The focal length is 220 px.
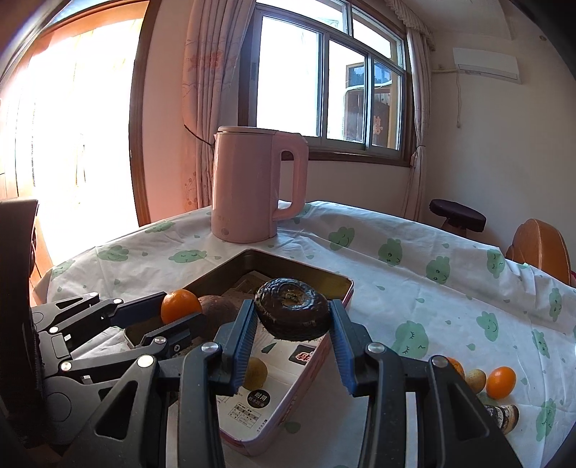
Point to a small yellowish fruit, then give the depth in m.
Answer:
[256, 373], 0.157 m

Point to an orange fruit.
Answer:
[500, 382]

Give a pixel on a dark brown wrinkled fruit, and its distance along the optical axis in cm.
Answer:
(292,310), 10.7 cm

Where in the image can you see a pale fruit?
(475, 380)

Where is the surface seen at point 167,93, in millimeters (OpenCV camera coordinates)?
(-557, -701, 705)

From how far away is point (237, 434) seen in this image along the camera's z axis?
0.120 metres

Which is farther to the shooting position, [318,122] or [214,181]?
[318,122]

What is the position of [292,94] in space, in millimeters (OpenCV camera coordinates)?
(13, -977, 1166)

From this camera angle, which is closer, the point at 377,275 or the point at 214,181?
the point at 377,275

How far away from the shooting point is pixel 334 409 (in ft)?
0.477

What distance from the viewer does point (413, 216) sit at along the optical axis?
206.4cm

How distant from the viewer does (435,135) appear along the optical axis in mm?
1811

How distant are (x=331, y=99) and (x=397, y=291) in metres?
1.561

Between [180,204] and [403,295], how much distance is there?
1027mm

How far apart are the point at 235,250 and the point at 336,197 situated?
51.61 inches

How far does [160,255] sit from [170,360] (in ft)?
1.101

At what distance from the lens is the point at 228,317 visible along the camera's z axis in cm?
19.4

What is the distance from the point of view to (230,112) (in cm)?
91.3

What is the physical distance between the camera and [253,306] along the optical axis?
0.365ft

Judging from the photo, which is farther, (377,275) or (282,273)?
(377,275)

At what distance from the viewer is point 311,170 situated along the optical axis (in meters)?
1.355
